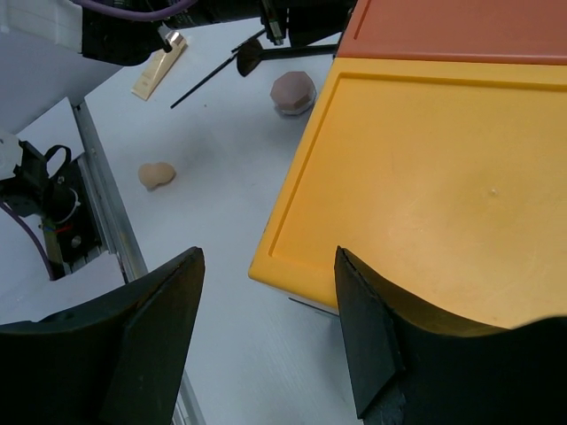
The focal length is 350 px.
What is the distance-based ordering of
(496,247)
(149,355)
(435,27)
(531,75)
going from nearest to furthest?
(149,355) < (496,247) < (531,75) < (435,27)

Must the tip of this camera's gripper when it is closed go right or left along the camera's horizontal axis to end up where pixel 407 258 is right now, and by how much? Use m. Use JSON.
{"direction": "right", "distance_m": 0.069}

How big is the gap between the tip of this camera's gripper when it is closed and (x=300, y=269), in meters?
0.047

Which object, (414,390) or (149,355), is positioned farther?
(149,355)

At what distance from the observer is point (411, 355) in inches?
2.56

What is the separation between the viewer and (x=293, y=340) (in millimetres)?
410

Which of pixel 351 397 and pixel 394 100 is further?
pixel 351 397

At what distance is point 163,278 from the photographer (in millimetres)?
104

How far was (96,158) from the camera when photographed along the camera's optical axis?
65.9 centimetres

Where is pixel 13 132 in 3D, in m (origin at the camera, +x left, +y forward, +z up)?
(0.599, 0.761, 0.189)

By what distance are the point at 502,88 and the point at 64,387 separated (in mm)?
236

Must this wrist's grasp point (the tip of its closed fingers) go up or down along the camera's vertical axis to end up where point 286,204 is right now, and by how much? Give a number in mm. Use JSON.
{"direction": "up", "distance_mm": 24}

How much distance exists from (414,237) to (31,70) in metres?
0.831

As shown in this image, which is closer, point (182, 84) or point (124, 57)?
point (124, 57)

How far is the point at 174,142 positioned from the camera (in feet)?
1.965

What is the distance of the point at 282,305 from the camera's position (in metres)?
0.430

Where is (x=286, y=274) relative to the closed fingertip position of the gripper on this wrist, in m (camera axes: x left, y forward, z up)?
(-0.008, 0.044, -0.015)

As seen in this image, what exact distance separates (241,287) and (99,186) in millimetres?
358

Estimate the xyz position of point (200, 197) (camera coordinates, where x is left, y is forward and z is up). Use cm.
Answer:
(12.8, 53.5, 3.0)

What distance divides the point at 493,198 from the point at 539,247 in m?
0.030

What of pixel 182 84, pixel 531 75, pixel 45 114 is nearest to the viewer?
pixel 531 75

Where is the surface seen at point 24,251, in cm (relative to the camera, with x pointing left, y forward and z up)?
(46.5, 61.4, -6.0)

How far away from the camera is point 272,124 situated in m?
0.545

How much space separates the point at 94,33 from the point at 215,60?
13.38 inches

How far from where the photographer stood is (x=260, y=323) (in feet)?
1.413

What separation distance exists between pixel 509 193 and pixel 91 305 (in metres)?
0.186

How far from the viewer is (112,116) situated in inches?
26.99
